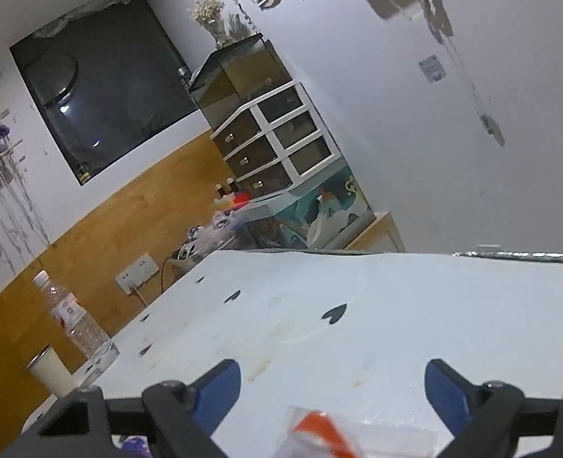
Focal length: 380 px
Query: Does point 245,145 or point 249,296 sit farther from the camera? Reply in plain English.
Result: Probably point 245,145.
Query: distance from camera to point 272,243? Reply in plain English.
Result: I'd estimate 124cm.
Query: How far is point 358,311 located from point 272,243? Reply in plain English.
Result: Approximately 91cm.
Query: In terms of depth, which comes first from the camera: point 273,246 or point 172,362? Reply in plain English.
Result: Point 172,362 is in front.
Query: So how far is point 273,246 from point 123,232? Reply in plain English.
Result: Roughly 64cm in a straight line.
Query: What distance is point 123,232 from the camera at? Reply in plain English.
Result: Looks like 145cm.
